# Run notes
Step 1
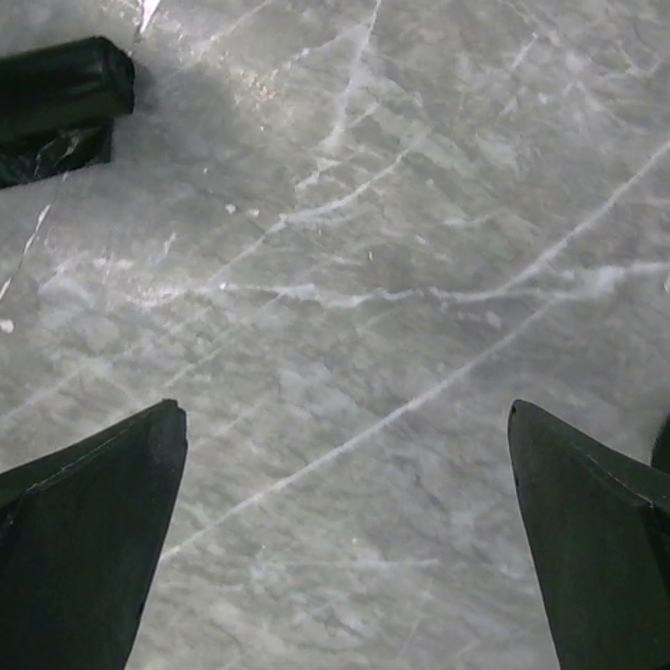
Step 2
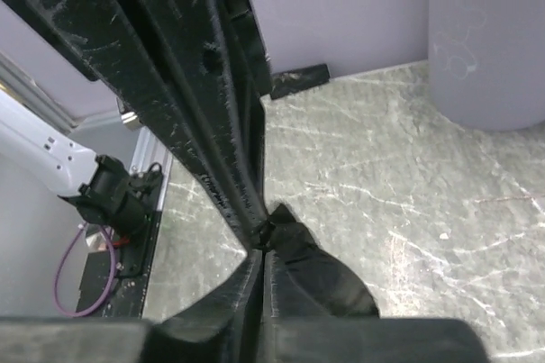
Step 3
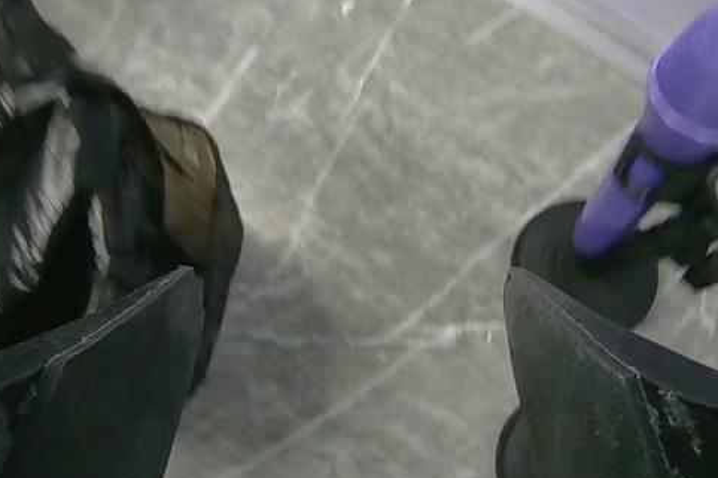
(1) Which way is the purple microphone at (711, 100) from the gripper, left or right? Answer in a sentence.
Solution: That's right.
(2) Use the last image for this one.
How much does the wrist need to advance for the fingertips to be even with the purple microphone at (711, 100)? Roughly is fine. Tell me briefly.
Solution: 91 millimetres in the pointing direction.
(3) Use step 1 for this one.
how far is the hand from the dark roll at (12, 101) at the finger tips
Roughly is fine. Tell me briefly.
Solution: About 189 millimetres.
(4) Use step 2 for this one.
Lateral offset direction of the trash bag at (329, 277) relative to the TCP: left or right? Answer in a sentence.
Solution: The answer is right.
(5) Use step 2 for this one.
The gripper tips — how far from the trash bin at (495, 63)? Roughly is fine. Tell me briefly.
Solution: Approximately 419 millimetres.
